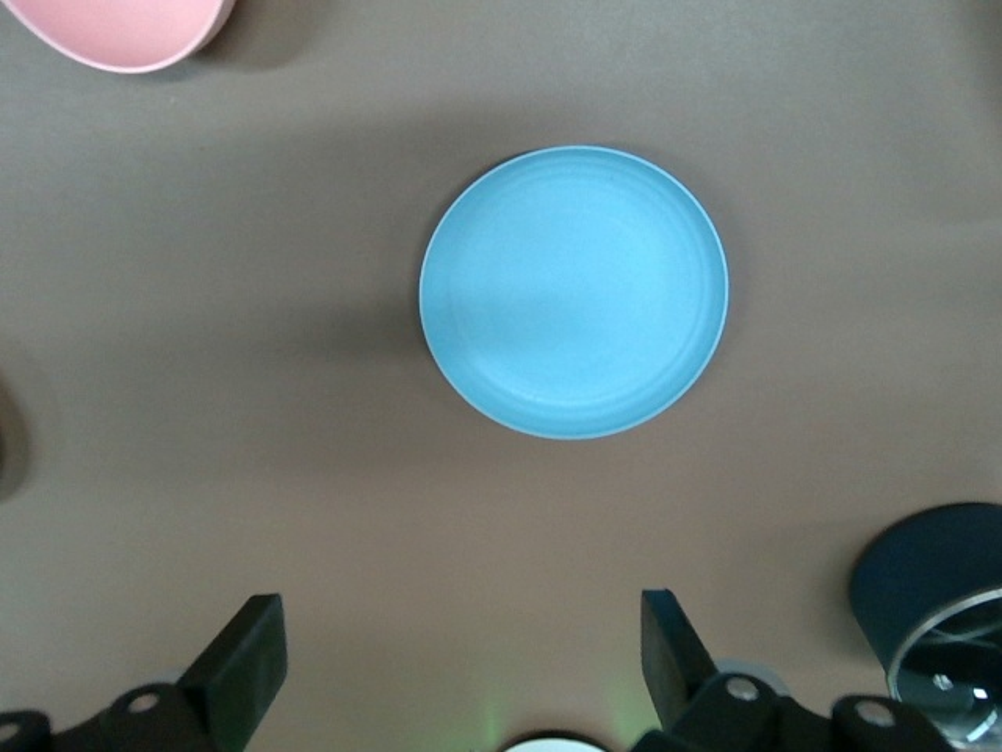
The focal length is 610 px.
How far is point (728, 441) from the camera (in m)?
0.45
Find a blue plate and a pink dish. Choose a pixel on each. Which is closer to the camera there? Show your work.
Blue plate: pixel (575, 270), depth: about 40.1 cm
Pink dish: pixel (113, 35), depth: about 34.2 cm
Compare the depths: 34.2 < 40.1
Closer: pink dish
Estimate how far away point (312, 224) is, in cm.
40.4
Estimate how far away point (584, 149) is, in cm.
36.1
